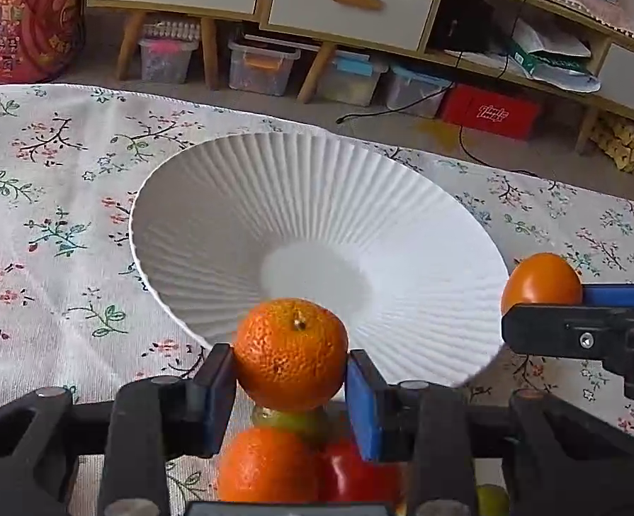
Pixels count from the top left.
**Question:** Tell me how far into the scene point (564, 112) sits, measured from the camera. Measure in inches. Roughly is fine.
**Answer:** Around 59in.

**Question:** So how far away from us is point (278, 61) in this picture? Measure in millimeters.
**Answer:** Around 1192mm.

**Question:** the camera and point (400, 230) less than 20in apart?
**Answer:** Yep.

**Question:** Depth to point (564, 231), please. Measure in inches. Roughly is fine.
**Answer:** Around 18in.

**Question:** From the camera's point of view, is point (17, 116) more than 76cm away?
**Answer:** Nope.

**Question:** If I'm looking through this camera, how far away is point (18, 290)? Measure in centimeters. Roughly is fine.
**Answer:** Around 25cm.

